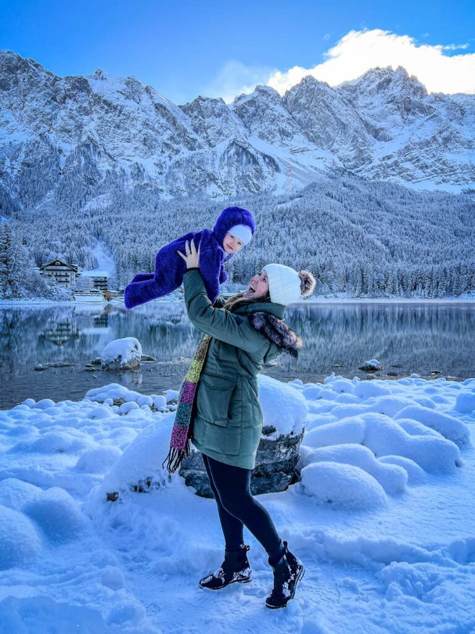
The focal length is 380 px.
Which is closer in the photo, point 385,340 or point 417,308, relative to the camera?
point 385,340

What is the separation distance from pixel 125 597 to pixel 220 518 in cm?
70

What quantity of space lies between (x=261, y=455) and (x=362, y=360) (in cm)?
1409

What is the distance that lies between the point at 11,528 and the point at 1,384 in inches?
408

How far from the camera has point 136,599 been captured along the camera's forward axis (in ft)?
7.57

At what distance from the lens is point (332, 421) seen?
18.4 feet

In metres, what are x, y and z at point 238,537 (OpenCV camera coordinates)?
(0.01, 1.42, 2.49)

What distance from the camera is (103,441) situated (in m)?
5.14

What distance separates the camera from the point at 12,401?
9703 millimetres

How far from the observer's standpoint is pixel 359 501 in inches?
131

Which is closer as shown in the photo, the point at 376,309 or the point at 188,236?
the point at 188,236

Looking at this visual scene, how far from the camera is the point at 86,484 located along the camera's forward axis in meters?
3.84

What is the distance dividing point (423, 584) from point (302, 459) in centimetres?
168

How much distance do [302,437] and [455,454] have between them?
1774 millimetres

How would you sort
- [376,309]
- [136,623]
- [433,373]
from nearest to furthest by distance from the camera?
[136,623] < [433,373] < [376,309]

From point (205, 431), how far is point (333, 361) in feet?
47.8

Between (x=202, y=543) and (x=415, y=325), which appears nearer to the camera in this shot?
(x=202, y=543)

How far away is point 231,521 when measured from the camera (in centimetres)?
245

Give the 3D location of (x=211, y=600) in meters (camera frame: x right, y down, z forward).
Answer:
(-0.16, 1.73, 2.35)

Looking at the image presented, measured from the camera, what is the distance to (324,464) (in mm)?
3629

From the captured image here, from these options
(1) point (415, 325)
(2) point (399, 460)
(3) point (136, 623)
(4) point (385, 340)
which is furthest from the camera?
(1) point (415, 325)

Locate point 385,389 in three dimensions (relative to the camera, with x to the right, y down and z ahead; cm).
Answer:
(320, 156, 832)

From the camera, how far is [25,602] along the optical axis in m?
2.10
